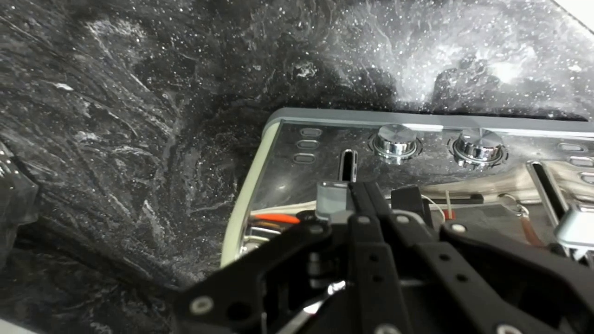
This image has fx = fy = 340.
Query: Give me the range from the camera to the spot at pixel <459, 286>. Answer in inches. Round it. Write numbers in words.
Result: Three inches.
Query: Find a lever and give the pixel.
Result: <330, 200>
